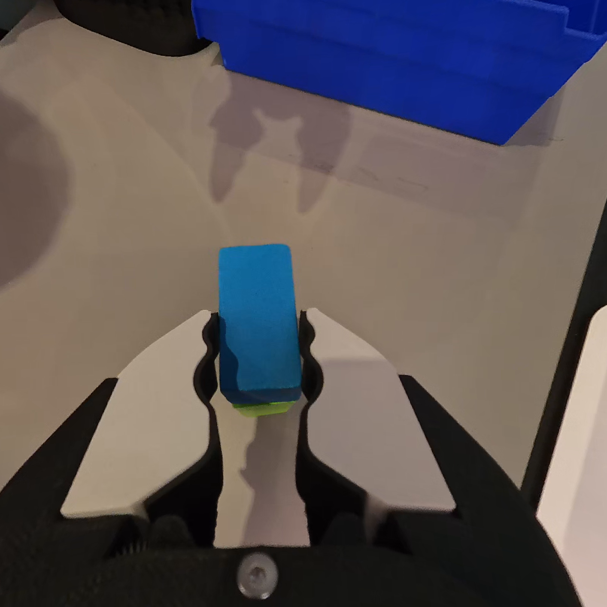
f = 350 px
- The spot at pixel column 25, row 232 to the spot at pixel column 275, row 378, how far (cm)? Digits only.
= 28
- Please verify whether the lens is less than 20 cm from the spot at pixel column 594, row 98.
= No.
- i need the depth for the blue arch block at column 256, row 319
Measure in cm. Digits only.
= 13
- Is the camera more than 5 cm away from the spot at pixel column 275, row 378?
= Yes.
